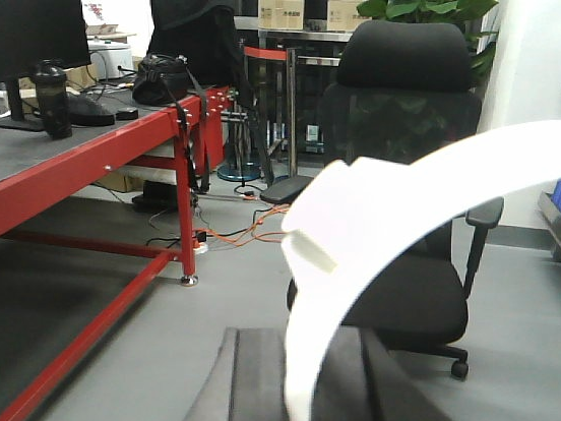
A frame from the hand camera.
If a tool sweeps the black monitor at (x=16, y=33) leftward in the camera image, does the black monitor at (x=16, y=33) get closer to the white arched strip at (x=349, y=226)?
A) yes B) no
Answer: B) no
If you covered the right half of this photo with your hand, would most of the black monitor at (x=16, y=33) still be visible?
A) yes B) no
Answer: A) yes
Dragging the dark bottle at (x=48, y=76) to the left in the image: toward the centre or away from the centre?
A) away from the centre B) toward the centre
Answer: A) away from the centre
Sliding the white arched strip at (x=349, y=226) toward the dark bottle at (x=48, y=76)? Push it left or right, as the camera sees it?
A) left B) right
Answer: A) left
